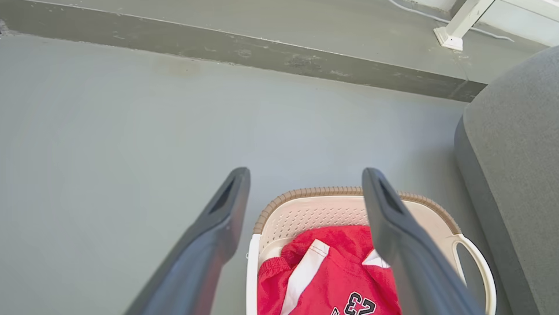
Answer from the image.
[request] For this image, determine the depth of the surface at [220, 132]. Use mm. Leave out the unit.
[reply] 518
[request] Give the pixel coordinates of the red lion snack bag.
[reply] can't see any red lion snack bag
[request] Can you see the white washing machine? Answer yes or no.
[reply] no
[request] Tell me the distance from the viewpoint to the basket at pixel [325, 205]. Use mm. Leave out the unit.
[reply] 360
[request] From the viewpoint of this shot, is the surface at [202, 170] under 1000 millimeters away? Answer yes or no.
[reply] yes
